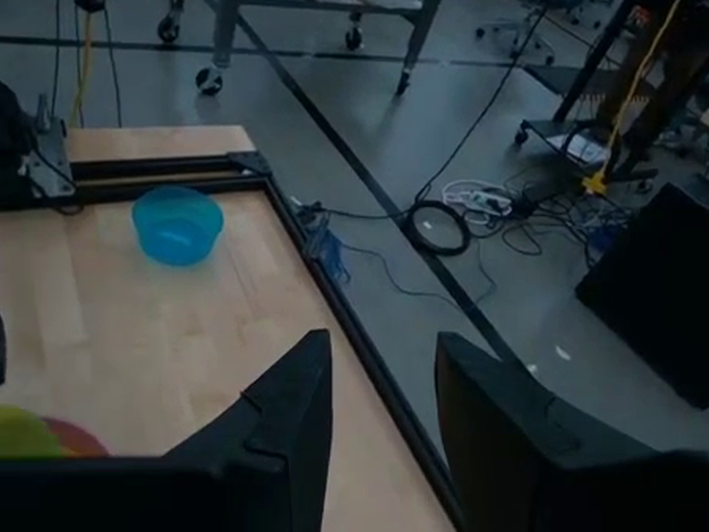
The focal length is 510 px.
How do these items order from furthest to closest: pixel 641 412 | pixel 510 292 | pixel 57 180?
1. pixel 510 292
2. pixel 641 412
3. pixel 57 180

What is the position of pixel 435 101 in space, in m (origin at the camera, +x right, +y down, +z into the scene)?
(0.497, -1.021, 3.215)

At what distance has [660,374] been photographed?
1.945 m

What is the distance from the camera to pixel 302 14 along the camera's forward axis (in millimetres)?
3617

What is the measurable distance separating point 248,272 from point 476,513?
0.637m

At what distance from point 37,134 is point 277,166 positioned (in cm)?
157.3

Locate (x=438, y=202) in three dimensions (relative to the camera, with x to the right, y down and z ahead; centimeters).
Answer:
(36.7, -27.9, 229.3)

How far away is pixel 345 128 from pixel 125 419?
2323 mm

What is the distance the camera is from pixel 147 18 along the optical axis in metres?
2.858

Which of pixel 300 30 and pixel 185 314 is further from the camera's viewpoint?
pixel 300 30

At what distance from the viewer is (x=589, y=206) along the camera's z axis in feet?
8.960

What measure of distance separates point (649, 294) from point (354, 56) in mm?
2349

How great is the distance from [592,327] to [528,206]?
2.349ft

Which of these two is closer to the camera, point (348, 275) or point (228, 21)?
point (348, 275)

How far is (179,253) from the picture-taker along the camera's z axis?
0.659 m

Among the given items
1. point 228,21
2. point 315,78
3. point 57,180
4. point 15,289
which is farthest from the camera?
point 315,78

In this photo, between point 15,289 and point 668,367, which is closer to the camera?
point 15,289

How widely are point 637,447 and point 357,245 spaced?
1936mm

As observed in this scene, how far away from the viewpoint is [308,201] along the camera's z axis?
2124mm

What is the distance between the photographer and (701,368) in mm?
1825

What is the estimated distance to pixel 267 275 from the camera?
27.63 inches

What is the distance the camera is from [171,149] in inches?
32.61

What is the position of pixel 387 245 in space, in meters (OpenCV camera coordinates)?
(0.128, -0.081, 2.043)
